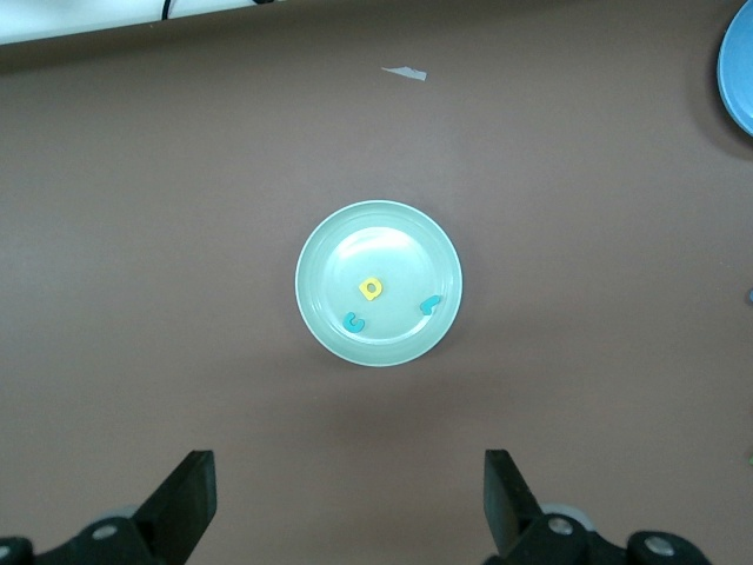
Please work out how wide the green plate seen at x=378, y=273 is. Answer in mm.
~197 mm

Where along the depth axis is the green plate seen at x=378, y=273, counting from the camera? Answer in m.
~0.561 m

